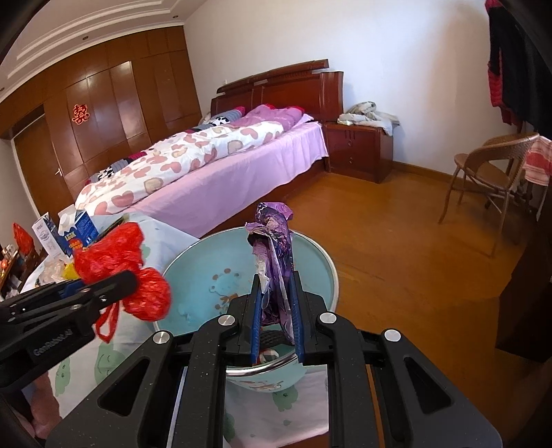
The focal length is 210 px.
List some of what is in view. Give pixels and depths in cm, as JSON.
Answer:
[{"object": "purple foil wrapper", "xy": [276, 247], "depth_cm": 11.9}, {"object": "blue basin", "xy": [206, 272], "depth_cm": 32.7}]

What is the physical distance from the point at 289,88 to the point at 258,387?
227.0cm

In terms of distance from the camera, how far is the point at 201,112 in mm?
3383

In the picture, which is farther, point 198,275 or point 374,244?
point 374,244

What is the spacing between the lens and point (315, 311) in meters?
0.086

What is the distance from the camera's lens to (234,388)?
295 millimetres

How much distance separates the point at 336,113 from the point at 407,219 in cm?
108.4

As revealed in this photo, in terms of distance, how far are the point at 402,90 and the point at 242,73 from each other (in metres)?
2.035

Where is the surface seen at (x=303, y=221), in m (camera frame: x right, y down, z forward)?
(0.191, -0.028, 1.339)

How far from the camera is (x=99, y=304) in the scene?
0.307 ft

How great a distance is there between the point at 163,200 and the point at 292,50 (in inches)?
80.45

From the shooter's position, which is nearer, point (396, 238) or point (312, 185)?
point (396, 238)

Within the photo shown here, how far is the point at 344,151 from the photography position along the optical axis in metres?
1.663

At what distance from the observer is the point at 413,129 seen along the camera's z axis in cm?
142.5

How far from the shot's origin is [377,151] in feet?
4.720

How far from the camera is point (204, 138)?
1492 millimetres

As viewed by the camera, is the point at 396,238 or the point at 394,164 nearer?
the point at 396,238

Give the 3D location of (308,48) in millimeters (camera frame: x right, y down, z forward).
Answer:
(355, -1798, 1574)
